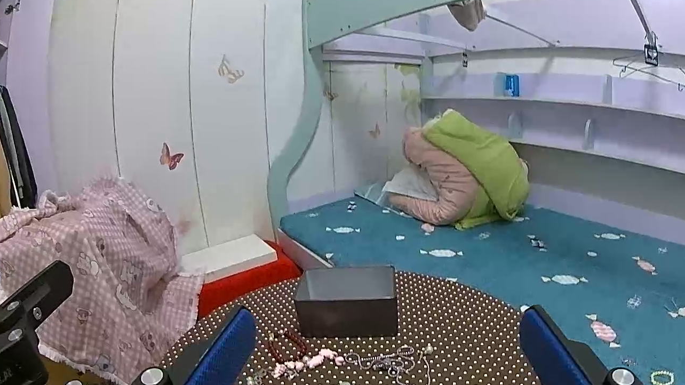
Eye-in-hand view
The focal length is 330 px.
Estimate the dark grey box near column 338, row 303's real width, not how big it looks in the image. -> 13.9 centimeters
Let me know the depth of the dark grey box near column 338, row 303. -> 43.1 centimeters
